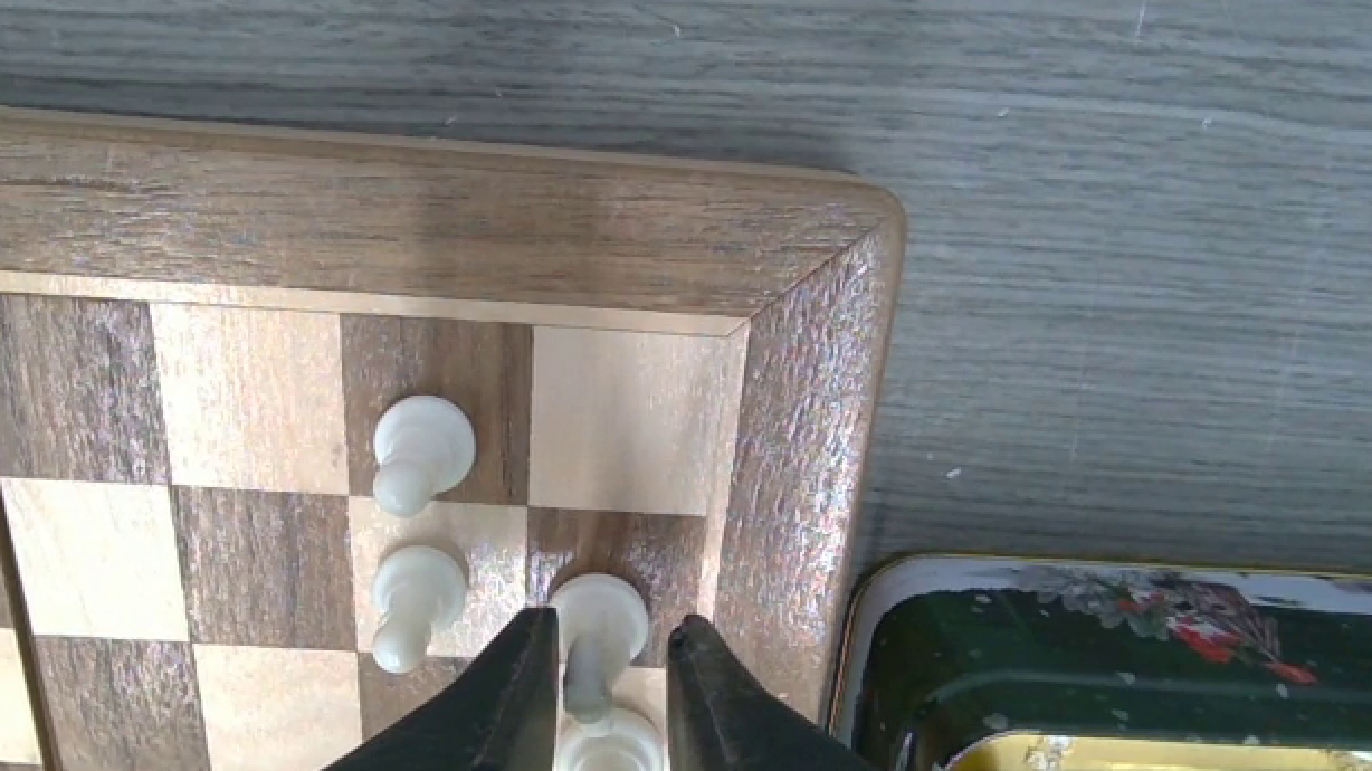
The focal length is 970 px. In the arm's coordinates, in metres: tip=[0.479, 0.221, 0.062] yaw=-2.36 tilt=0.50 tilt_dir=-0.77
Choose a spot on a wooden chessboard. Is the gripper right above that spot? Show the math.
Wooden chessboard: at (68, 329)
Going straight down, the gripper lands at: (607, 594)
Offset right in the picture ≈ -0.082 m
Offset up in the picture ≈ 0.044 m
Picture right, in the arm's axes = (cos(yaw), sin(yaw)) = (cos(-2.36), sin(-2.36)) = (-0.710, -0.704)
Picture up, in the arm's axes = (-sin(yaw), cos(yaw)) = (0.704, -0.710)
Move = offset right * picture right + offset up * picture up = -0.082 * (-0.710, -0.704) + 0.044 * (0.704, -0.710) = (0.089, 0.026) m
New position = tip + move = (0.479, 0.221) + (0.089, 0.026) = (0.568, 0.247) m
Distance to move = sqrt(0.089^2 + 0.026^2) = 0.093 m
Lined up (within 0.02 m)? 0.093 >= 0.02, so no
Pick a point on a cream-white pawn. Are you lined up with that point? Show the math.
Cream-white pawn: at (416, 579)
Going straight down, the gripper lands at: (607, 594)
Offset right in the picture ≈ -0.031 m
Offset up in the picture ≈ 0.003 m
Picture right, in the arm's axes = (cos(yaw), sin(yaw)) = (cos(-2.36), sin(-2.36)) = (-0.710, -0.704)
Picture up, in the arm's axes = (-sin(yaw), cos(yaw)) = (0.704, -0.710)
Move = offset right * picture right + offset up * picture up = -0.031 * (-0.710, -0.704) + 0.003 * (0.704, -0.710) = (0.024, 0.020) m
New position = tip + move = (0.479, 0.221) + (0.024, 0.020) = (0.503, 0.241) m
Distance to move = sqrt(0.024^2 + 0.020^2) = 0.031 m
Lined up (within 0.02 m)? 0.031 >= 0.02, so no
